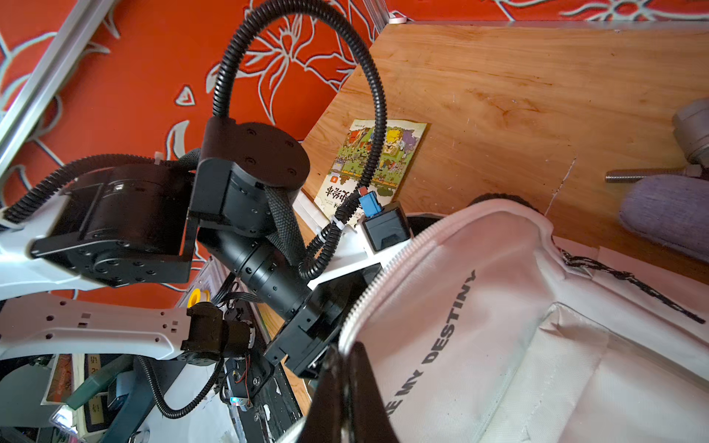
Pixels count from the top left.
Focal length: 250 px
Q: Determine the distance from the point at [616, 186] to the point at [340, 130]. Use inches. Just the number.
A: 19.3
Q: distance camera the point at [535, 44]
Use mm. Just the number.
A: 407
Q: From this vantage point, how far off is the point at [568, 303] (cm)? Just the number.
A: 22.0
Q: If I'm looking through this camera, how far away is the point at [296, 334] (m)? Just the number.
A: 0.186
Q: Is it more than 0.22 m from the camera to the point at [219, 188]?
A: no
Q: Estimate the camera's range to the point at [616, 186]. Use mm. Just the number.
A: 286
